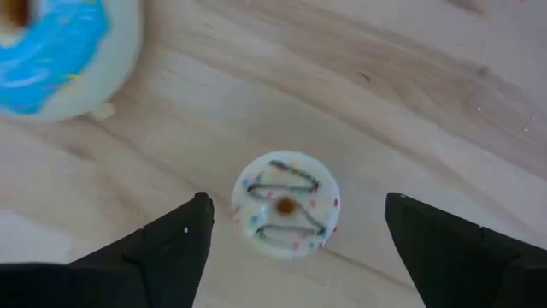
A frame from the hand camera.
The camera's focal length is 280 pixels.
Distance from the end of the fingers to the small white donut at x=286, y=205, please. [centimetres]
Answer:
About 0.9 centimetres
